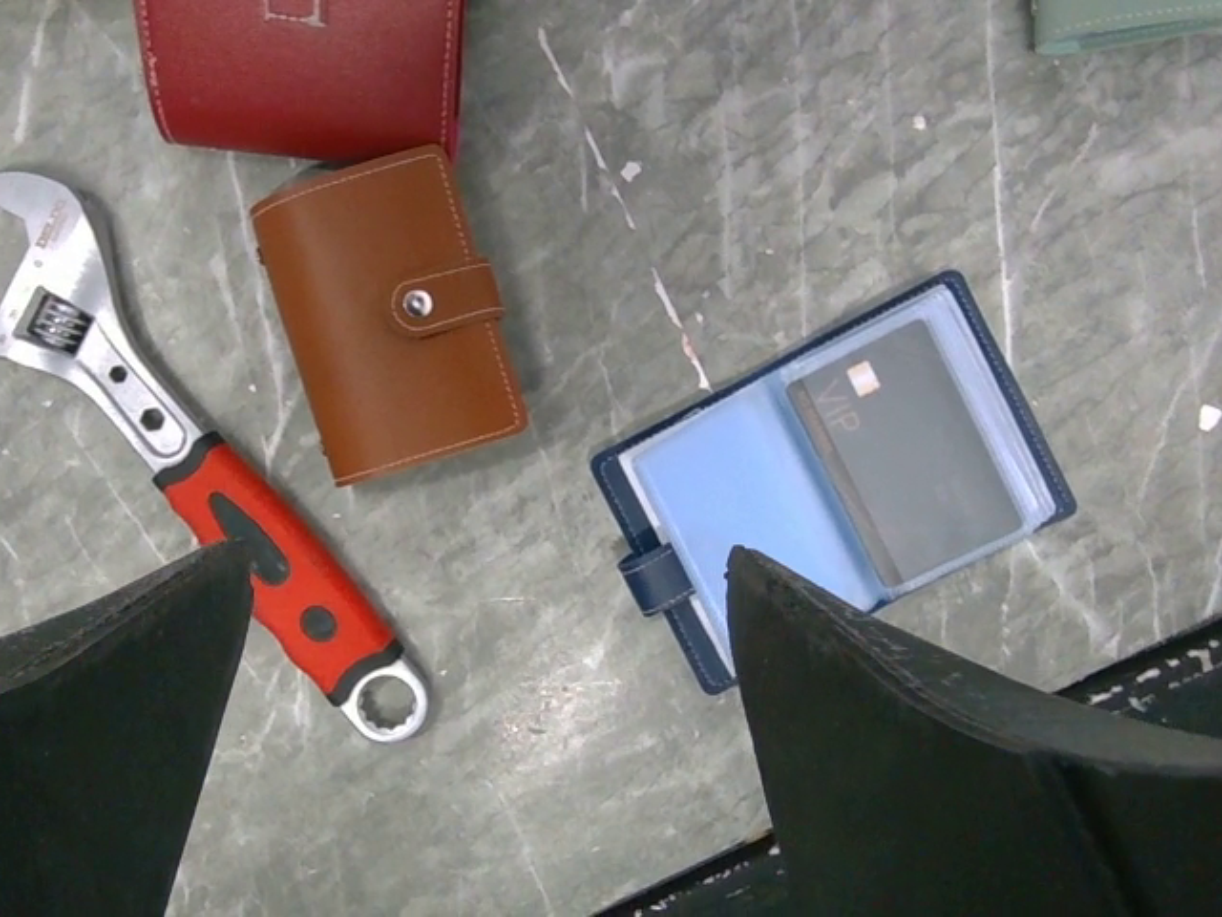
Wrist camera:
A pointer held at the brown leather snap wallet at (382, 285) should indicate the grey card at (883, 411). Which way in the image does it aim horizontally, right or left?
right
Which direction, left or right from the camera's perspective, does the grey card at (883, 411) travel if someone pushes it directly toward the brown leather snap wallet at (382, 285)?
left
